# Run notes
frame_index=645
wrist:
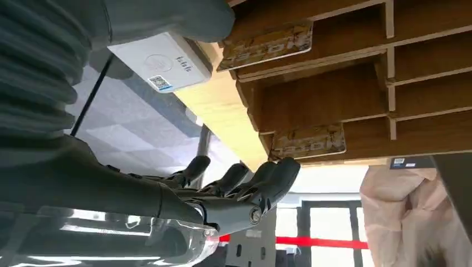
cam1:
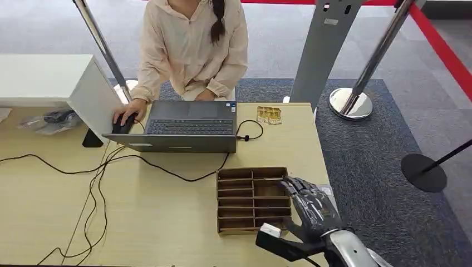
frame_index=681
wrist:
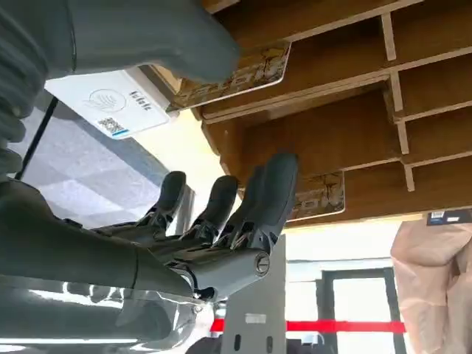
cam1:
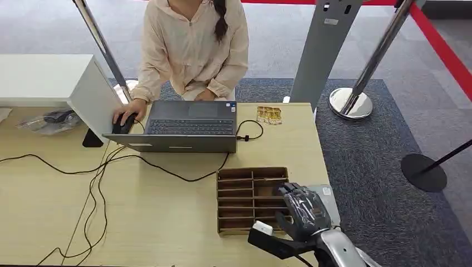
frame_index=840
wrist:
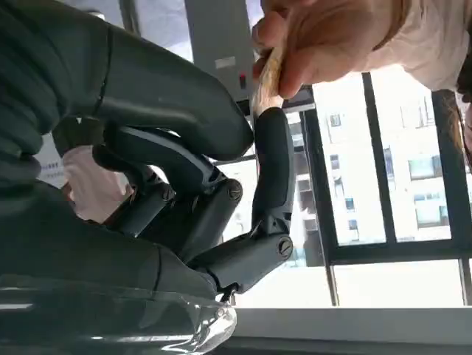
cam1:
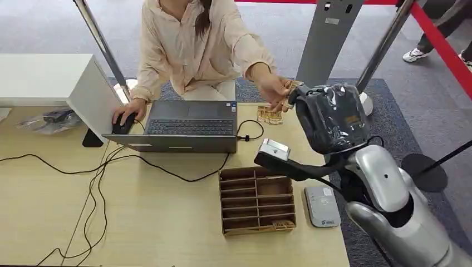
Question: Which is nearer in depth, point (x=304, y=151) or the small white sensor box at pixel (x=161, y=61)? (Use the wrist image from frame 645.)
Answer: point (x=304, y=151)

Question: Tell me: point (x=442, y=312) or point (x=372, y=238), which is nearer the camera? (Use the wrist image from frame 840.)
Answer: point (x=442, y=312)

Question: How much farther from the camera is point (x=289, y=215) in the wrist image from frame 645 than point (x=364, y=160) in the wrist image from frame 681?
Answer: 3189 millimeters

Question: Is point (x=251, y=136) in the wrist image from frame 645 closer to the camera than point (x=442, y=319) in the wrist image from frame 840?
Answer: yes

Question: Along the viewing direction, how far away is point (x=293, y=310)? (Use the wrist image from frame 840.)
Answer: 3165 millimeters

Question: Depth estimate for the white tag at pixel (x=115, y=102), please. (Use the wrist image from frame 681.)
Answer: 279 millimeters

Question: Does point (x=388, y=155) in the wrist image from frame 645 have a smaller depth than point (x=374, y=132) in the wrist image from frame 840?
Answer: yes

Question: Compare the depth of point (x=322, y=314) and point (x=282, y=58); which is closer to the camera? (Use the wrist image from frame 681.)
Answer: point (x=282, y=58)

